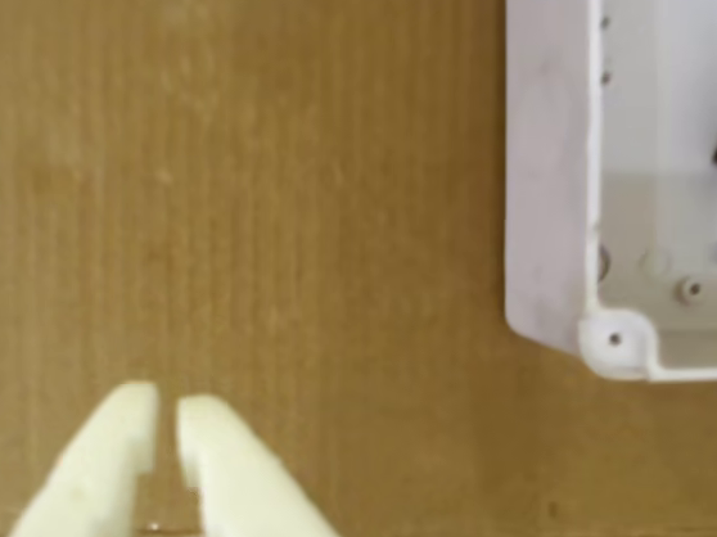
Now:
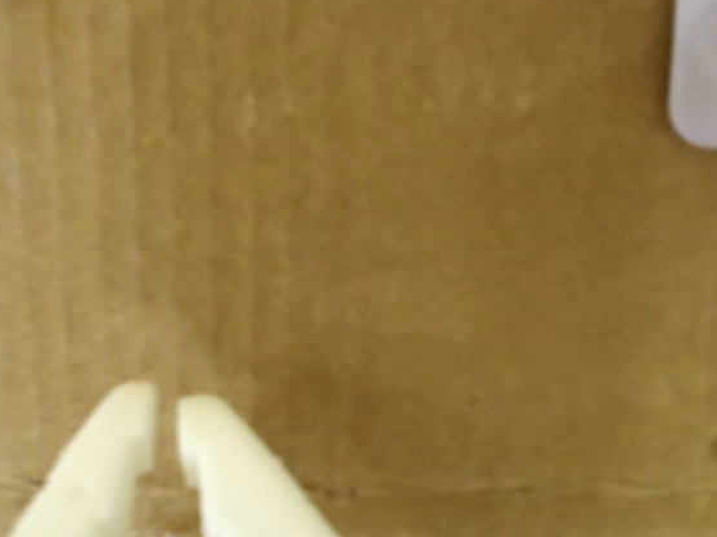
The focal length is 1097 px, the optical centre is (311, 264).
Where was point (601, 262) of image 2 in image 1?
[477, 397]
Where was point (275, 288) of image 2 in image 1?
[285, 412]
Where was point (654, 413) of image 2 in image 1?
[515, 487]
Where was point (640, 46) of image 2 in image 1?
[491, 277]
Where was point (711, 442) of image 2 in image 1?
[550, 506]
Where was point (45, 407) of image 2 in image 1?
[146, 483]
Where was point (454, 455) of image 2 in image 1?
[394, 513]
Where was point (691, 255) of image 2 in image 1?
[529, 393]
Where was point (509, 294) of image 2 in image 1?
[423, 416]
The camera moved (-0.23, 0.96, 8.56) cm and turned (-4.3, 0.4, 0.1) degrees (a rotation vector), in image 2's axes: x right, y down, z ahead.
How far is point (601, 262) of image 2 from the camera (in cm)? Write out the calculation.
Same point in image 1: (477, 397)
Lens distortion: small
With the camera's turn undone = (477, 397) rotated by (4.3, -0.4, -0.1) degrees = (468, 314)
Disparity in x = 468 − 601 = -133 px
Pixels from centre = 468 − 311 = 157 px
Depth = (focal length × move right − pixels from centre × move ahead) ÷ disparity = (1097 × (-0.23) − 157 × 8.56) ÷ (-133) = (-252.31 − 1343.92) ÷ (-133) = -1596.23 ÷ (-133) = 12.0 cm
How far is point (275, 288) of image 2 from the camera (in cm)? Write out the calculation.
Same point in image 1: (285, 412)
Lens distortion: small
With the camera's turn undone = (285, 412) rotated by (4.3, -0.4, -0.1) degrees = (278, 329)
Disparity in y = 329 − 288 = 41 px
Pixels from centre = 329 − 264 = 65 px
Depth = (focal length × move down − pixels from centre × move ahead) ÷ disparity = (1097 × 0.96 − 65 × 8.56) ÷ 41 = (1053.12 − 556.4) ÷ 41 = 496.72 ÷ 41 = 12.1 cm
